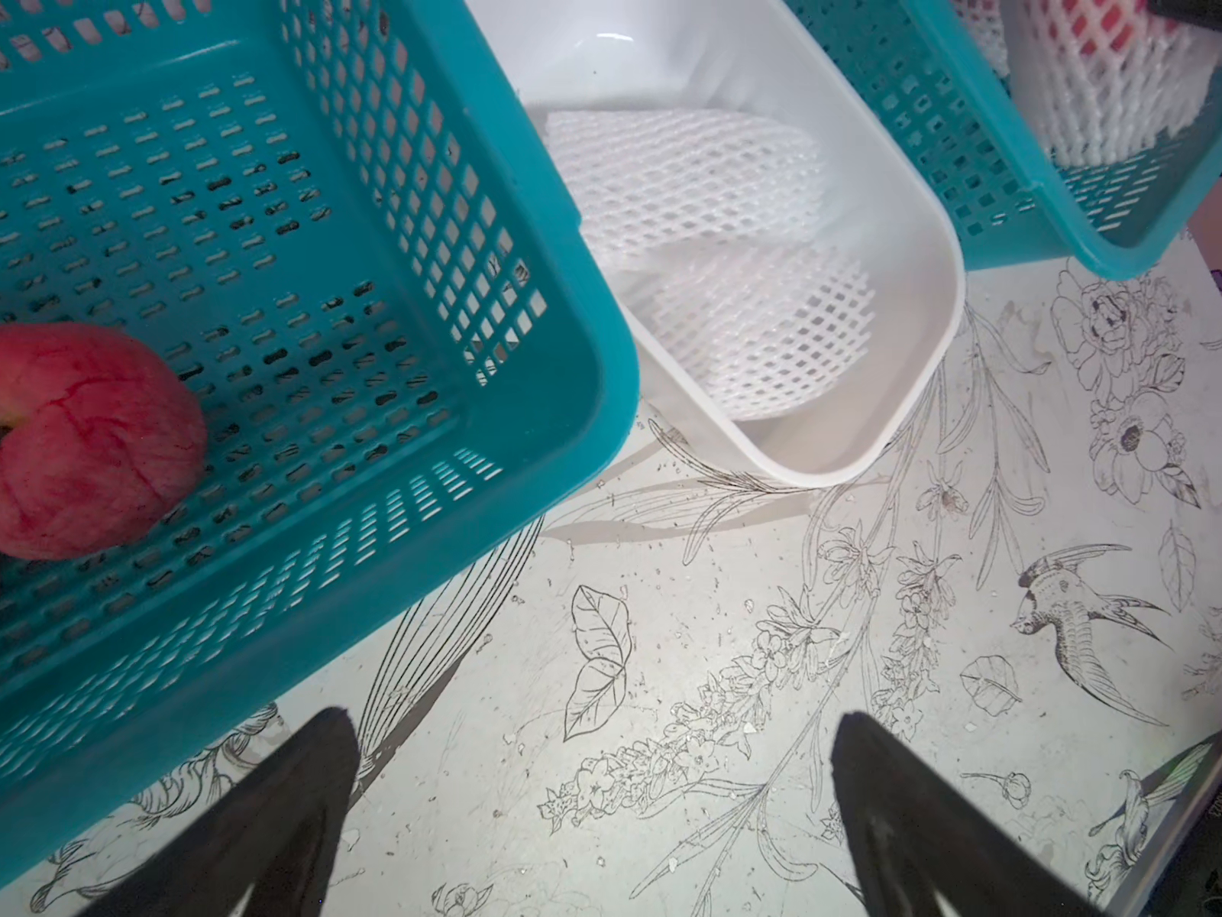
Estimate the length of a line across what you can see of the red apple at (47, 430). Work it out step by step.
Actual size ≈ 6.5 cm
Edge pixels: (47, 325), (47, 558)
Apparent size = 558 - 325 = 233 px
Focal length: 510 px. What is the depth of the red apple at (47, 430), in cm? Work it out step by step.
Depth = focal length · actual size / apparent size = 510 · 6.5 / 233 = 14.2 cm
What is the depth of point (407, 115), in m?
0.18
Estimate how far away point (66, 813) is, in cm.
10.8
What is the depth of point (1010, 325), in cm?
34.6
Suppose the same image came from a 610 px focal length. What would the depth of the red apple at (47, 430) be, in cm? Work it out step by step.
Depth = focal length · actual size / apparent size = 610 · 6.5 / 233 = 17.0 cm
